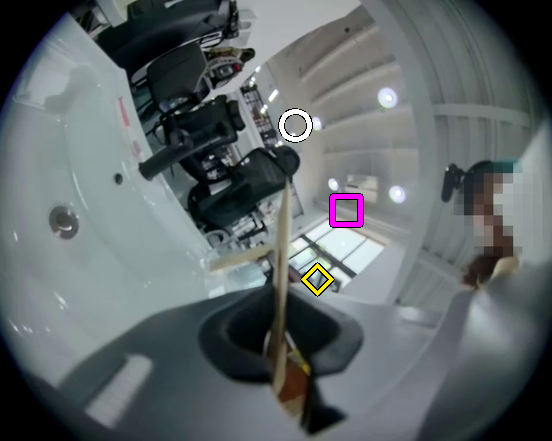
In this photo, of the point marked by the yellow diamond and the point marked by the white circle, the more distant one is the point marked by the white circle.
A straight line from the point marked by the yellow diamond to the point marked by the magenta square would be 19.5 feet long.
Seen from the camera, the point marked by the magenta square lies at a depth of 17.6 feet.
